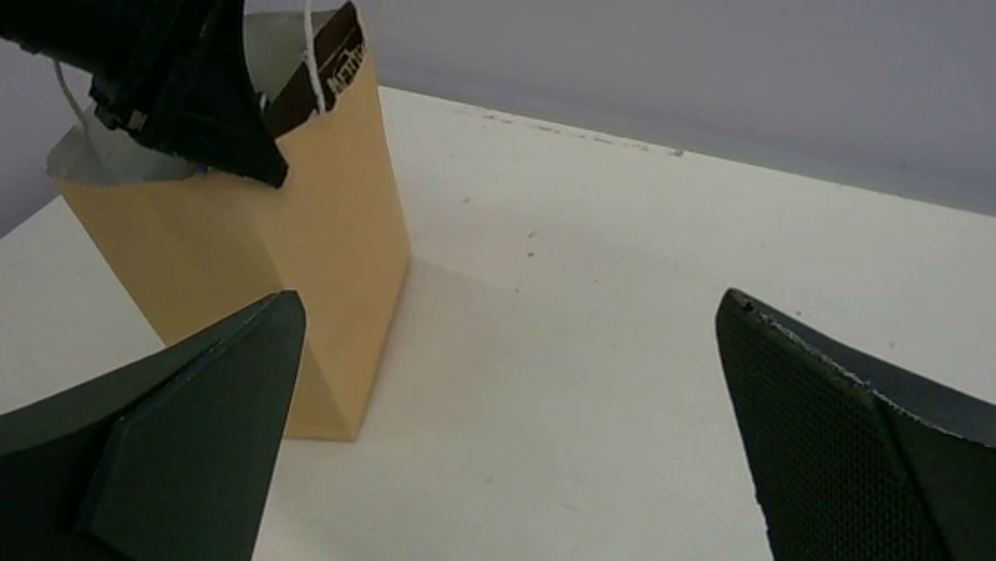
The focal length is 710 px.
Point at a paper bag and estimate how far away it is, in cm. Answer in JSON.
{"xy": [197, 241], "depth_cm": 42.8}
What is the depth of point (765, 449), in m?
0.120
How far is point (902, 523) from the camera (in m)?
0.078
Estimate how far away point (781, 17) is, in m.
0.693
